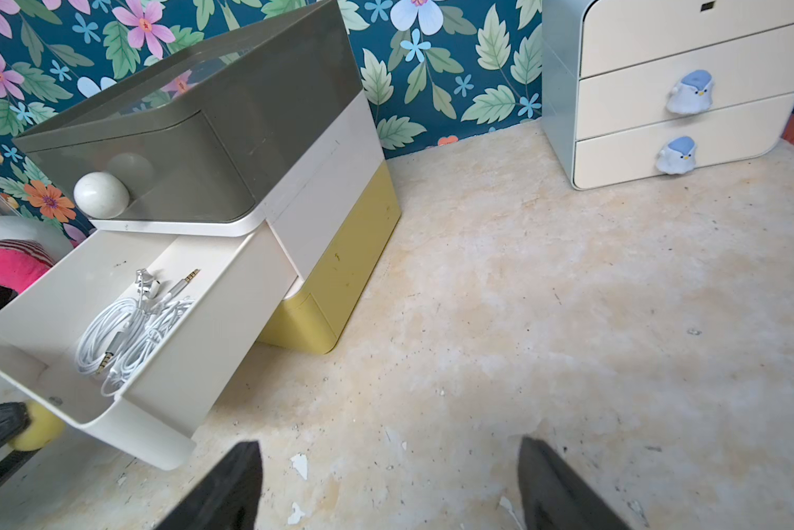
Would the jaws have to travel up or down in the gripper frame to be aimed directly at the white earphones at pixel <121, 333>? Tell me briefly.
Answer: You'd move down.
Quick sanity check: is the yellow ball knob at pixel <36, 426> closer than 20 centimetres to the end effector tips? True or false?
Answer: False
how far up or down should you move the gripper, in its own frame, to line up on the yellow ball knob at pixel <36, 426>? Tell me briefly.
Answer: It's 9.0 centimetres down.
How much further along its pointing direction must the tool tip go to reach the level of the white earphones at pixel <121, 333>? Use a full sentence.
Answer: Projected onto the approach axis, the distance from the fingertips to the white earphones at pixel <121, 333> comes to 14.9 centimetres.
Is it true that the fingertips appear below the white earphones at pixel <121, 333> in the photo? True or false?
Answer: True.
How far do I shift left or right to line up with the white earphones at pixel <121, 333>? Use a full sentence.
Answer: The side offset from the fingertips to the white earphones at pixel <121, 333> works out to 19.6 centimetres left.
